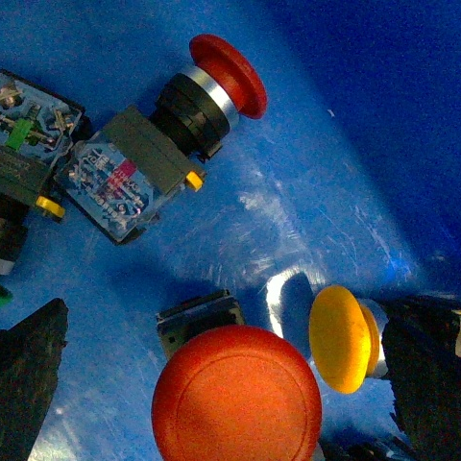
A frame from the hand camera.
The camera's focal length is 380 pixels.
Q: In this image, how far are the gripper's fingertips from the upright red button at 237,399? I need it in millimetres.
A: 24
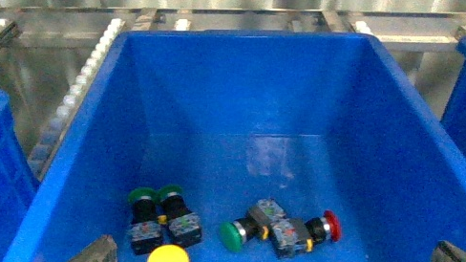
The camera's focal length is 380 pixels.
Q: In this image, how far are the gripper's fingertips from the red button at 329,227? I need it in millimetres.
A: 373
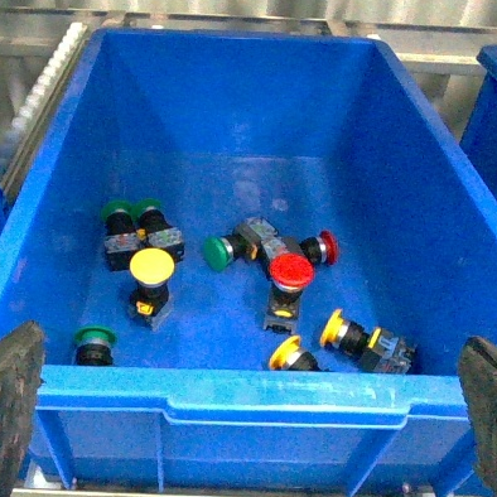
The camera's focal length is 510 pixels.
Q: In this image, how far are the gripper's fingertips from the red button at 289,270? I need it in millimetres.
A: 347
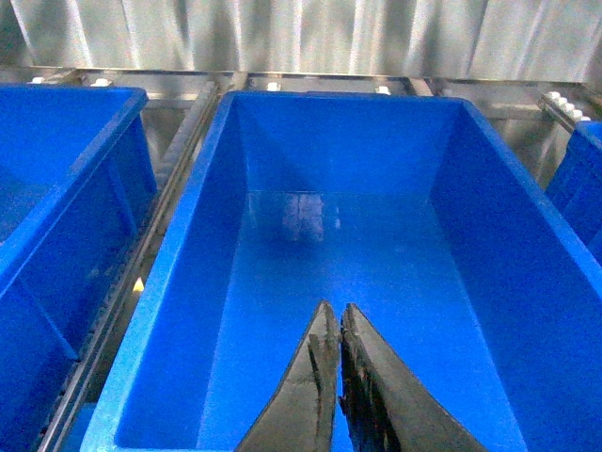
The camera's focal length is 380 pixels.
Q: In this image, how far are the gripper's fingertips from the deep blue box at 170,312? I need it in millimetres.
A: 228
